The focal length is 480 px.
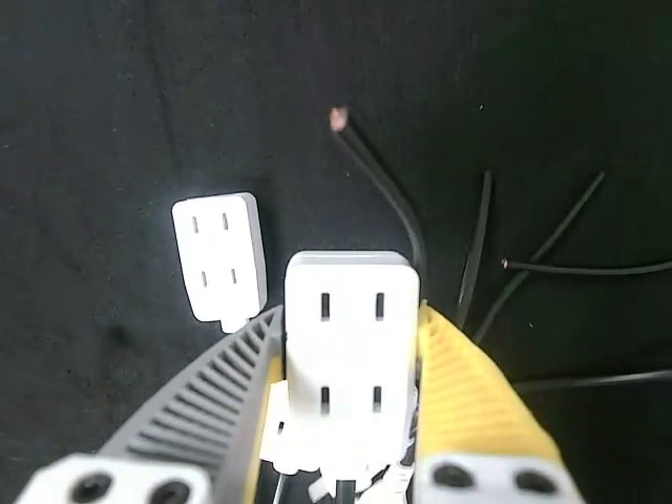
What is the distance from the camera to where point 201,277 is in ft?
0.60

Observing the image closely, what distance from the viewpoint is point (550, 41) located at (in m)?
0.18

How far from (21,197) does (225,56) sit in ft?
0.34

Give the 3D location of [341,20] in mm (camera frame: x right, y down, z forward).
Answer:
(6, -85, 180)

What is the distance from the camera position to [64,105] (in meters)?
0.19

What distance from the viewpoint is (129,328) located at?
0.21 metres

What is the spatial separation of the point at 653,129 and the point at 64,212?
0.23 meters

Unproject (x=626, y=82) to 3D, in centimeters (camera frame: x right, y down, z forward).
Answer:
(11.2, -6.1, 17.7)

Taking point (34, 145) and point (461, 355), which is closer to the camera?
point (461, 355)

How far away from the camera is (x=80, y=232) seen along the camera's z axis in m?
0.20

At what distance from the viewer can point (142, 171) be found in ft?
0.64

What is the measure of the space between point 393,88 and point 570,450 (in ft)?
0.56

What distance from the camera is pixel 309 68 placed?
0.603 ft

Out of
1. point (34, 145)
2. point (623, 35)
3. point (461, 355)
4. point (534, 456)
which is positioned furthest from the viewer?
point (34, 145)

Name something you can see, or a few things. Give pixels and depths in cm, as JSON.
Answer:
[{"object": "black table", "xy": [105, 104], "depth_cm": 19.1}, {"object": "white socket block", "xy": [353, 347], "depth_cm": 12.0}]

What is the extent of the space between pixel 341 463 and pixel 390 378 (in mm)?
27

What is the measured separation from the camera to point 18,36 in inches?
7.43

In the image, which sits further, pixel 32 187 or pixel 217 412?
pixel 32 187
